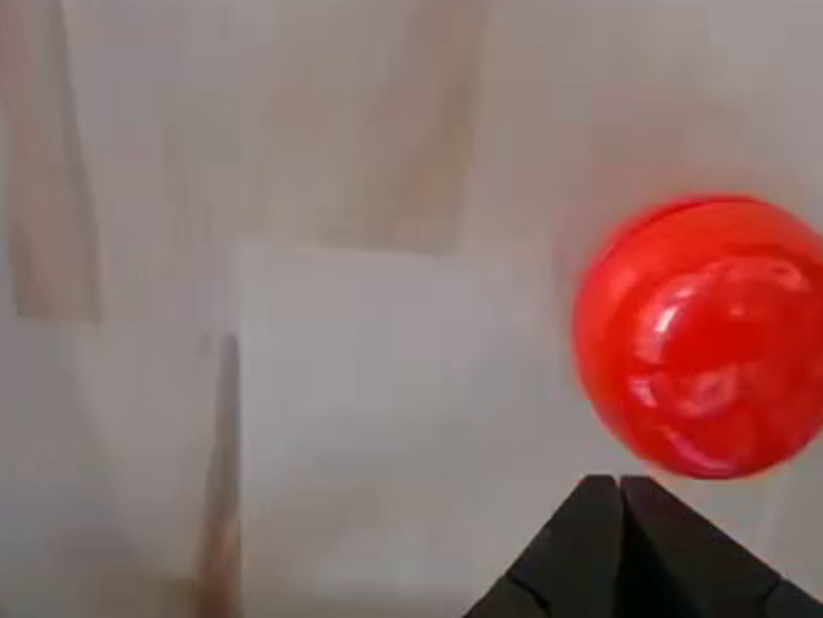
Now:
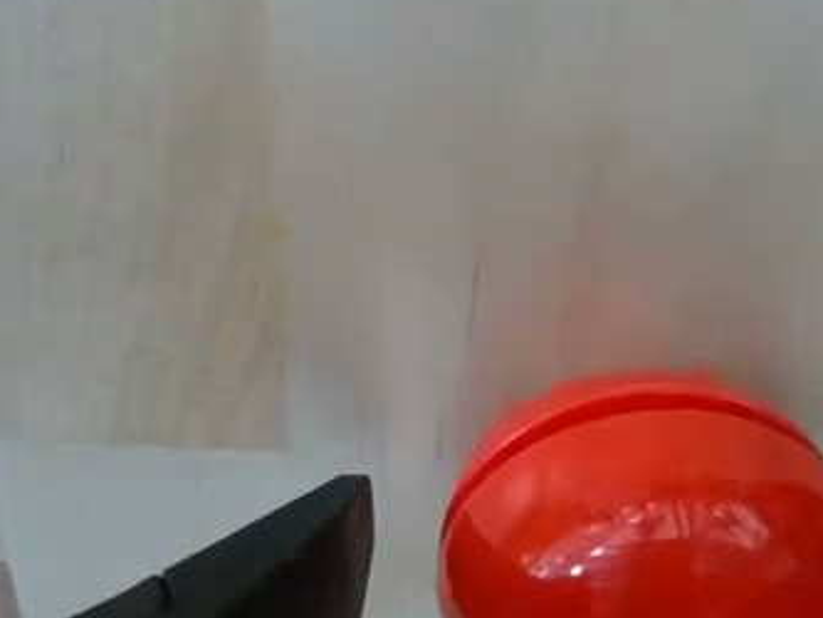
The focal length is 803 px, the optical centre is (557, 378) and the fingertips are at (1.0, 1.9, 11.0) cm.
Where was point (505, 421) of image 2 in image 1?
[610, 236]
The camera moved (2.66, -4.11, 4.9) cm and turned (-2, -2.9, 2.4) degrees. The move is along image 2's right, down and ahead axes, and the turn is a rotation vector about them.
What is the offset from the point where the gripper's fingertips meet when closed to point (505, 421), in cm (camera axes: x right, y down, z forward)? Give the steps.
In image 1: (610, 236)
Lens distortion: small
With the camera's turn undone = (610, 236) rotated by (2, 2.9, -2.4) degrees = (645, 203)
Parallax in y = 203 − 421 = -218 px
Pixels from centre = 203 − 378 = -175 px
Depth = (focal length × move down − pixels from centre × move ahead) ÷ parallax = (803 × (-4.11) − (-175) × 4.9) ÷ (-218) = (-3300.33 − (-857.5)) ÷ (-218) = -2442.83 ÷ (-218) = 11.2 cm
Right of the camera = (x − centre x) × depth ÷ focal length = (505 − 557) × 11.2 ÷ 803 = -0.7 cm
Down from the camera = (y − centre y) × depth ÷ focal length = (421 − 378) × 11.2 ÷ 803 = 0.6 cm
From the fingertips = (right, down, depth) − fingertips = (-0.7, 0.6, 11.2) − (1.0, 1.9, 11.0) = (-1.7, -1.3, 0.2) cm
If I closed now, would that point be between the fingertips? maybe
